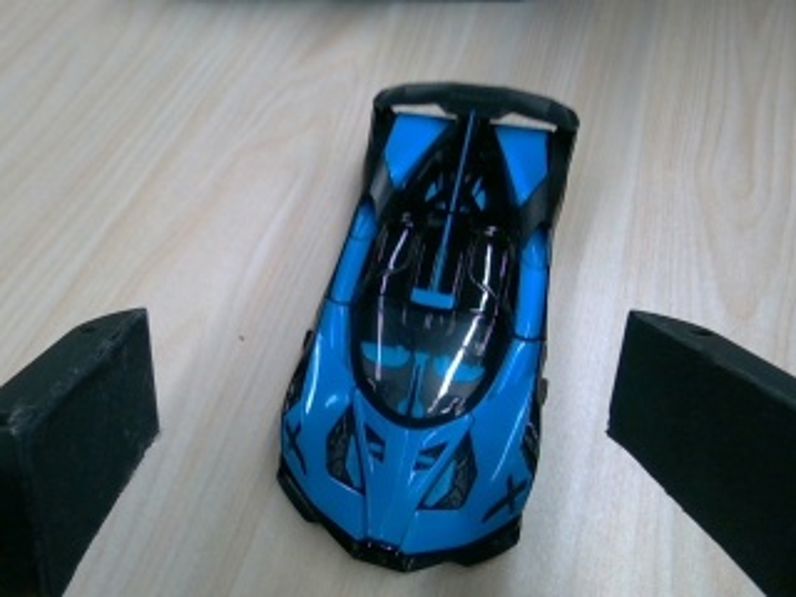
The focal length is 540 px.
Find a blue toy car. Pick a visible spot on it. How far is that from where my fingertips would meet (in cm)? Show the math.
Where the fingertips would meet: pixel (381, 334), depth ≈ 11.4 cm
Blue toy car: pixel (411, 414), depth ≈ 14.1 cm
Forward = object depth - fingertip depth = 14.1 - 11.4 = 2.7 cm
Right of the fingertips ≈ 1.0 cm
Down from the fingertips ≈ 2.3 cm
Distance = √(forward² + right² + down²) = √(2.7² + 1.0² + 2.3²) = 3.7 cm
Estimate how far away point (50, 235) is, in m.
0.212
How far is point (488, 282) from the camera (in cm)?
15.2
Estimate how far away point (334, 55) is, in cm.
25.0
